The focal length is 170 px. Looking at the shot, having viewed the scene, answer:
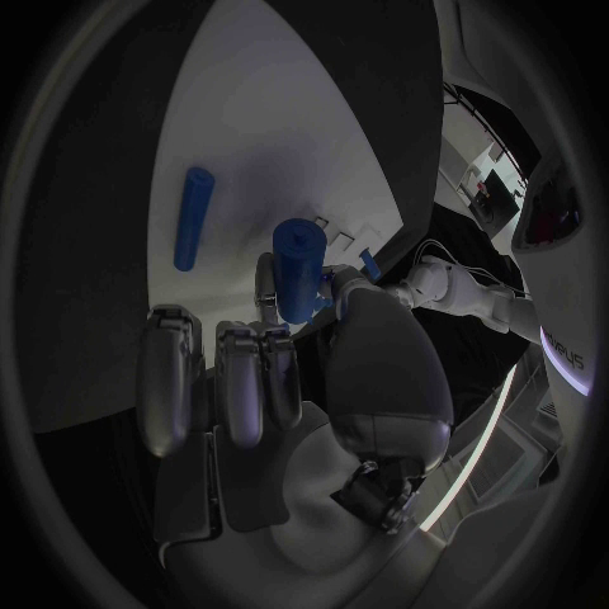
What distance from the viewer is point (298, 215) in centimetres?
13.5

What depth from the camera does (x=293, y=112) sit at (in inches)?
2.73

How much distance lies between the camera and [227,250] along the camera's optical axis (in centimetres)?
12.0

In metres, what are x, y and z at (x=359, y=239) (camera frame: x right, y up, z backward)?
(0.085, 0.075, -0.231)

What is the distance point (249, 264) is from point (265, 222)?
0.126 ft

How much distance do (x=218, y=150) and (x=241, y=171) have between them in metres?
0.018

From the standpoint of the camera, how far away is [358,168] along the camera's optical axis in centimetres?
12.7

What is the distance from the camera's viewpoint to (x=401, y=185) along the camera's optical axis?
0.189 meters

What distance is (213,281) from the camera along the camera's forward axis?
135 mm

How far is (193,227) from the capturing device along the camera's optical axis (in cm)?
7.3

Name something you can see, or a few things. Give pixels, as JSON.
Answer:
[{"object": "blue cylinder", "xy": [300, 269]}]

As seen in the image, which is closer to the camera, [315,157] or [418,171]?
[315,157]

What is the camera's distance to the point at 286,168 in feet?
0.312

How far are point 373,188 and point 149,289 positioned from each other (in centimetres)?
22.2

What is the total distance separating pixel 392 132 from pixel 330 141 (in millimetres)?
75

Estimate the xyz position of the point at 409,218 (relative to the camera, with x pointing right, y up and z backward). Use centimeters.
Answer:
(23.4, 14.7, -30.8)

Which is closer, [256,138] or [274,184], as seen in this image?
[256,138]

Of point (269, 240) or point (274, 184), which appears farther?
point (269, 240)
